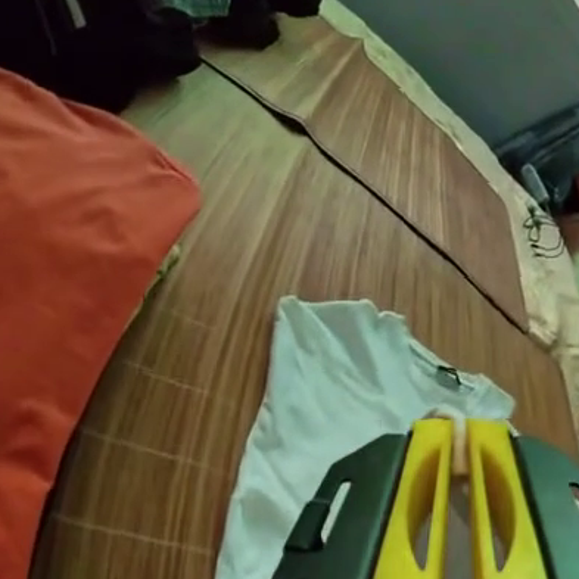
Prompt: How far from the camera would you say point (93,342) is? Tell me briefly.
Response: It's 0.347 meters away.

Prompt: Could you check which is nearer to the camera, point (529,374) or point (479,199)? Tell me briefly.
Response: Looks like point (529,374).

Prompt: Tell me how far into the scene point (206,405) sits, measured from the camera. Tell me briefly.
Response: Somewhere near 0.442 meters.

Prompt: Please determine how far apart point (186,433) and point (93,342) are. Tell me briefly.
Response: That's roughly 0.134 meters.

